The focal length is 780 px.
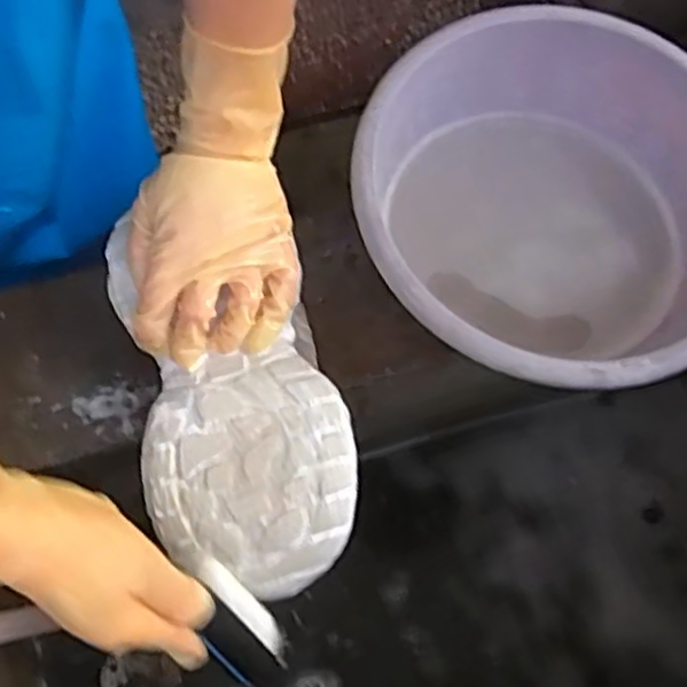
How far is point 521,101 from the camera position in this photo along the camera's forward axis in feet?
2.018

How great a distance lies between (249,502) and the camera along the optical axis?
0.474m

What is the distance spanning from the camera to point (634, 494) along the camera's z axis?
84.8cm

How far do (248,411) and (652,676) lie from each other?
1.750 ft

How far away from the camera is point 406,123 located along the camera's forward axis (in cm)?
55.6

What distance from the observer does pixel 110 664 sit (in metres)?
0.724

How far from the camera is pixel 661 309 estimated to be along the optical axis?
55.8cm

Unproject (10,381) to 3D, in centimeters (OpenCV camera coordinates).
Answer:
(-23.4, 2.6, 52.1)

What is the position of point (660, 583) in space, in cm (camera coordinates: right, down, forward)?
(30.6, 23.6, 81.9)

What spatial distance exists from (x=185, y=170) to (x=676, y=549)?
644mm

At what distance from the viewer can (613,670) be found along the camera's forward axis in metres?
0.782

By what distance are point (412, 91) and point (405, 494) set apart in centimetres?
41.9

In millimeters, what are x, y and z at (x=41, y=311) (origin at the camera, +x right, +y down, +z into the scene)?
(-222, -24, 547)

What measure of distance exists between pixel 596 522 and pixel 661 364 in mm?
401

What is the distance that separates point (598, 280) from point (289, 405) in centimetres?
24.4

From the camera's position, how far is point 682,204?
1.912ft

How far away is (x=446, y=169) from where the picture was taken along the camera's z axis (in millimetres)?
593
